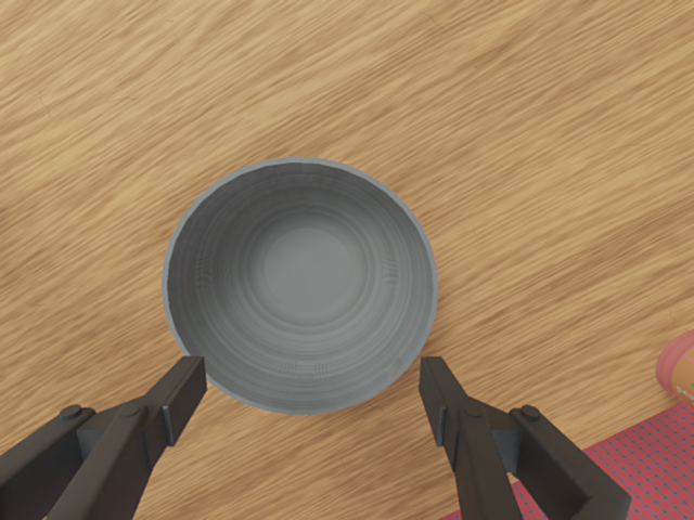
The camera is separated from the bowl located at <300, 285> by 0.257 m.
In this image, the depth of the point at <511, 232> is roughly 0.259 m.
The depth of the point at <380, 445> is 0.303 m.
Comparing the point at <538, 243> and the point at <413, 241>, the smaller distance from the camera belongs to the point at <413, 241>.
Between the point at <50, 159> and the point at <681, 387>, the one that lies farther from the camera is the point at <681, 387>.
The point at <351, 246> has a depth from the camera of 0.250 m.
